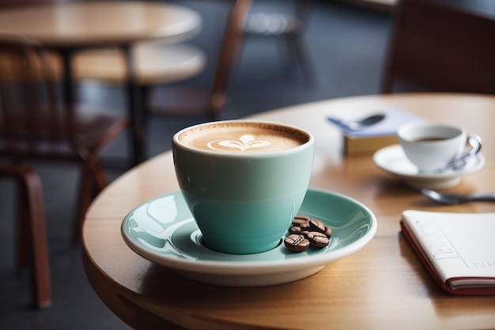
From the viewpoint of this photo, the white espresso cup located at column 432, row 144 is 817 mm away.
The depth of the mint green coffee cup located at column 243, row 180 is 630 mm.
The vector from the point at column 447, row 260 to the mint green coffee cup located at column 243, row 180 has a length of 149 mm.
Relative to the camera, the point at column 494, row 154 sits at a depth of 909 mm.
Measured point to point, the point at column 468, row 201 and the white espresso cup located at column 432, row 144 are 61 mm apart.
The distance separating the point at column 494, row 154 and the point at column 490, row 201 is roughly 133 mm.
